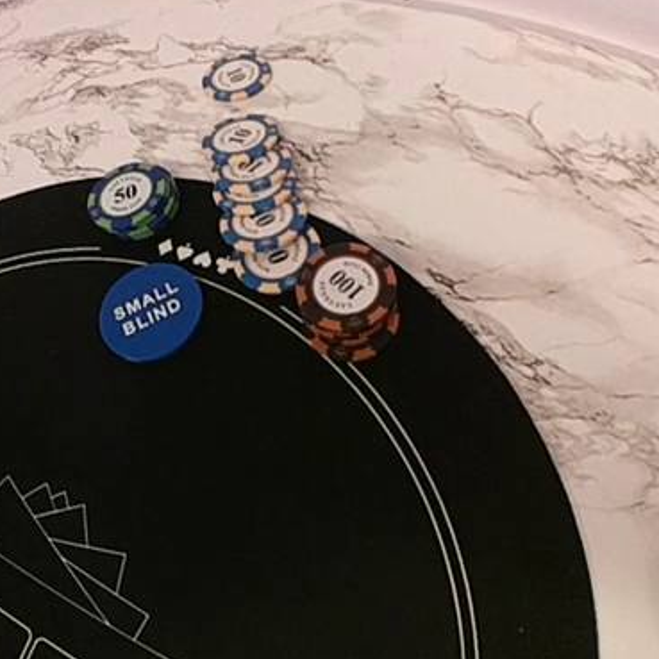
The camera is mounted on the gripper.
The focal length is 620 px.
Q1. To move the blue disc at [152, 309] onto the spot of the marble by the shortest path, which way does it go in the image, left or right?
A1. Right

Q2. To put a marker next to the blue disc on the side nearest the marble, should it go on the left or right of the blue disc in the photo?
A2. Right

